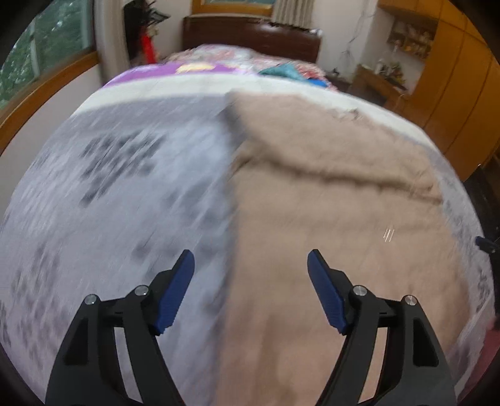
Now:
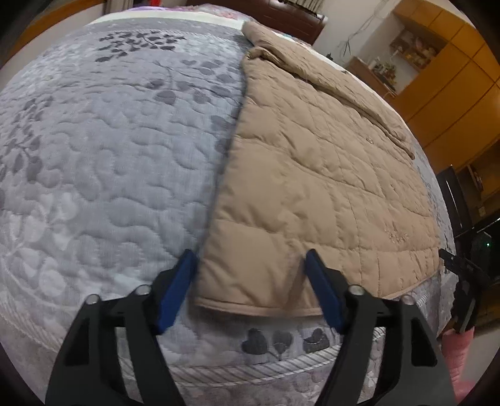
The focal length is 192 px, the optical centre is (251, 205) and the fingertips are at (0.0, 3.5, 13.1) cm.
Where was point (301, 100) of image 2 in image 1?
[302, 215]
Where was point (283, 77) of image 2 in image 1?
[279, 193]
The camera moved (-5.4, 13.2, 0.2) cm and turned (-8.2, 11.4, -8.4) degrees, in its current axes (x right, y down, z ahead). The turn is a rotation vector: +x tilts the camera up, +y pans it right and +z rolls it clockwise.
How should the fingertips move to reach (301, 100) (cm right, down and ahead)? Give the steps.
In image 1: (302, 215)
Lens distortion: too large to triangulate
Depth by eye ≈ 22.9 cm
Right of the camera ≈ 6.8 cm
Down from the camera ≈ -14.5 cm
From the fingertips = (right, down, depth) − fingertips = (6.8, -14.5, 22.9) − (0.0, 3.5, 13.1) = (6.8, -18.0, 9.8) cm
If I closed now, would that point be between the fingertips? no
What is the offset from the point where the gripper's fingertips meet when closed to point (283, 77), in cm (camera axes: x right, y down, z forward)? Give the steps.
In image 1: (279, 193)
Lens distortion: too large to triangulate
Depth by eye ≈ 24.5 cm
Right of the camera ≈ 5.0 cm
Down from the camera ≈ -19.7 cm
From the fingertips = (right, down, depth) − fingertips = (5.0, -19.7, 24.5) − (0.0, 3.5, 13.1) = (5.0, -23.2, 11.4) cm
If I closed now, would that point be between the fingertips? no
